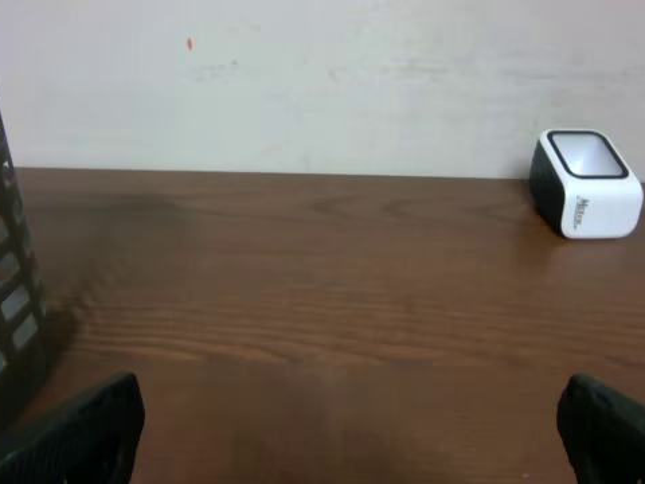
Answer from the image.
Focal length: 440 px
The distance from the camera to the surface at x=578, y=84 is 21 in.
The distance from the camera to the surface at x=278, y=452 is 10 in.
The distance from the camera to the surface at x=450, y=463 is 10 in.
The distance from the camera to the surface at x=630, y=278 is 16 in.
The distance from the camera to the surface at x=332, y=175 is 24 in.
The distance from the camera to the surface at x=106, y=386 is 3 in.
